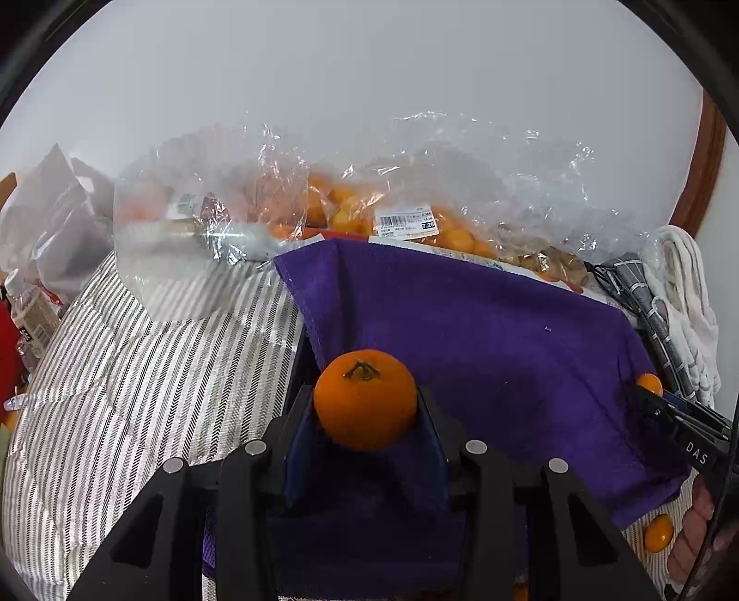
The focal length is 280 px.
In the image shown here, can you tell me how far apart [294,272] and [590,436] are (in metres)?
0.25

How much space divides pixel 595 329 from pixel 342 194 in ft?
0.95

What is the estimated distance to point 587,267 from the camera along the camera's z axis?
31.1 centimetres

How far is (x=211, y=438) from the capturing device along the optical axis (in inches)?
4.99

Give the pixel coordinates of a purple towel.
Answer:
(485,333)

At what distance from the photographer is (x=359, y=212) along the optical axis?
0.815ft

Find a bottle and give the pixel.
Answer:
[28,310]

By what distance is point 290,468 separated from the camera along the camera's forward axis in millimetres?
72

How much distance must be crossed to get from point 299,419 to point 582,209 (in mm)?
359

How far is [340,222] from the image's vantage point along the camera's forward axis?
0.826ft

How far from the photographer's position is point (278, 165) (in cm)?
21.7

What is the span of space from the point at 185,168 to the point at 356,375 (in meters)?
0.24

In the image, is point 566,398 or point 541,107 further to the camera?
point 541,107

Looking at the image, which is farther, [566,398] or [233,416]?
[566,398]

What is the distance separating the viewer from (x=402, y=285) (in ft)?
0.67

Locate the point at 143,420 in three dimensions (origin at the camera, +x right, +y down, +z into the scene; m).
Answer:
(-0.130, 0.059, 0.121)

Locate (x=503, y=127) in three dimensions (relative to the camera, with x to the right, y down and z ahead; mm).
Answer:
(146, -204, 223)

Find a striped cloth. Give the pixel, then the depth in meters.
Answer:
(139, 370), 0.141 meters

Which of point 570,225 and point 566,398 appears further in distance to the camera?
point 570,225

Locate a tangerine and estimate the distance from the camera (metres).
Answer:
[365, 400], 0.098 metres

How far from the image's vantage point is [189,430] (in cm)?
12.6
